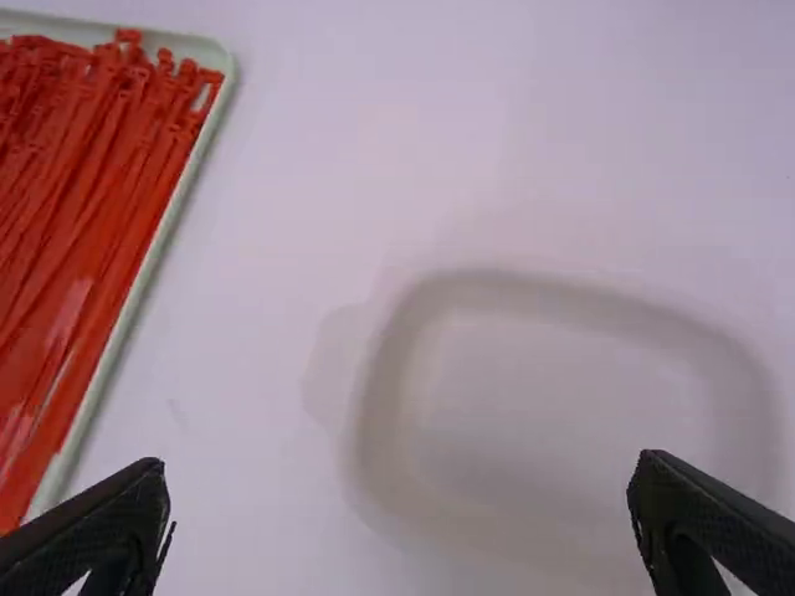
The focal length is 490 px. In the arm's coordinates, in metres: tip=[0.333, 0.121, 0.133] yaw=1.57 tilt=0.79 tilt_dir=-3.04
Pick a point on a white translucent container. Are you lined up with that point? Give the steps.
White translucent container: at (547, 397)
Going straight down, the gripper lands at: (439, 474)
Error right in the picture: about 0.058 m
Error up in the picture: about 0.037 m
Picture right, in the arm's axes = (cos(yaw), sin(yaw)) = (cos(1.57), sin(1.57)) = (0.001, 1.000)
Picture up, in the arm's axes = (-sin(yaw), cos(yaw)) = (-1.000, 0.001)
Move = error right * picture right + error up * picture up = 0.058 * (0.001, 1.000) + 0.037 * (-1.000, 0.001) = (-0.037, 0.058) m
Goal = tip + move = (0.333, 0.121) + (-0.037, 0.058) = (0.296, 0.179) m
Length of the move = sqrt((-0.037)^2 + 0.058^2) = 0.069 m
Lined up (within 0.02 m)? 0.069 >= 0.02, so no
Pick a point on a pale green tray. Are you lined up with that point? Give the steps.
Pale green tray: at (175, 205)
Going straight down, the gripper lands at: (439, 474)
Error right in the picture: about -0.162 m
Error up in the picture: about 0.164 m
Picture right, in the arm's axes = (cos(yaw), sin(yaw)) = (cos(1.57), sin(1.57)) = (0.001, 1.000)
Picture up, in the arm's axes = (-sin(yaw), cos(yaw)) = (-1.000, 0.001)
Move = error right * picture right + error up * picture up = -0.162 * (0.001, 1.000) + 0.164 * (-1.000, 0.001) = (-0.164, -0.162) m
Goal = tip + move = (0.333, 0.121) + (-0.164, -0.162) = (0.169, -0.041) m
Length of the move = sqrt((-0.164)^2 + (-0.162)^2) = 0.231 m
Lined up (within 0.02 m)? 0.231 >= 0.02, so no
